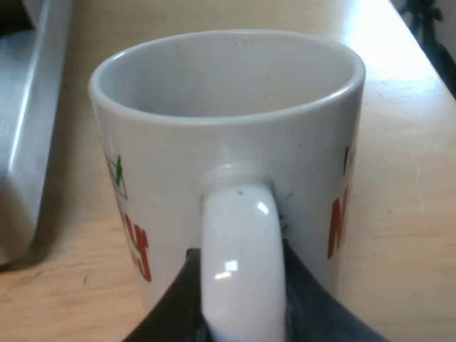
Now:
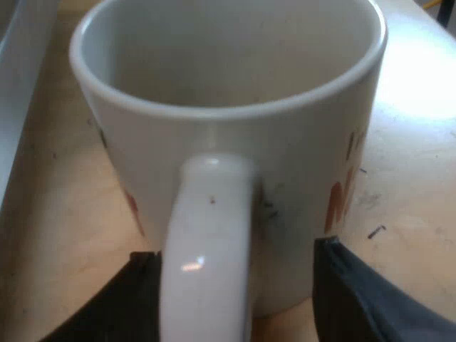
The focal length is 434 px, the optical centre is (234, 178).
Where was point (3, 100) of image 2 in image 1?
[50, 68]
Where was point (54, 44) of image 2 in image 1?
[75, 17]
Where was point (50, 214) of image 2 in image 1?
[82, 150]
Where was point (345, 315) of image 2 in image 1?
on the gripper
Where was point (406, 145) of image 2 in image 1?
hidden
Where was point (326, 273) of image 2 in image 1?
on the gripper
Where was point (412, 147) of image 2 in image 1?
hidden
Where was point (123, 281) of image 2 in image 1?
on the gripper
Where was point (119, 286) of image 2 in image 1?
on the gripper
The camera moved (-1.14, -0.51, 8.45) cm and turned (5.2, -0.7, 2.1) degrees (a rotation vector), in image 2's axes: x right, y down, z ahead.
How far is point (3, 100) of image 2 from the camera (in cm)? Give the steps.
In image 1: (50, 68)
Lens distortion: small
Without the rotation = (50, 68) rotated by (-5.2, 0.7, -2.1) degrees = (56, 116)
Parallax in x = 56 − 3 = 53 px
Pixels from centre = 56 − 234 = -178 px
Depth = (focal length × move right − pixels from centre × move ahead) / parallax = (434 × (-1.14) − (-178) × 8.45) / 53 = (-494.76 − (-1504.1)) / 53 = 1009.34 / 53 = 19.0 cm
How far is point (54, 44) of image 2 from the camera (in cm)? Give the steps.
In image 1: (75, 17)
Lens distortion: small
Without the rotation = (75, 17) rotated by (-5.2, 0.7, -2.1) degrees = (80, 67)
Parallax in x = 80 − 54 = 26 px
Pixels from centre = 80 − 234 = -154 px
Depth = (focal length × move right − pixels from centre × move ahead) / parallax = (434 × (-1.14) − (-154) × 8.45) / 26 = (-494.76 − (-1301.3)) / 26 = 806.54 / 26 = 31.0 cm
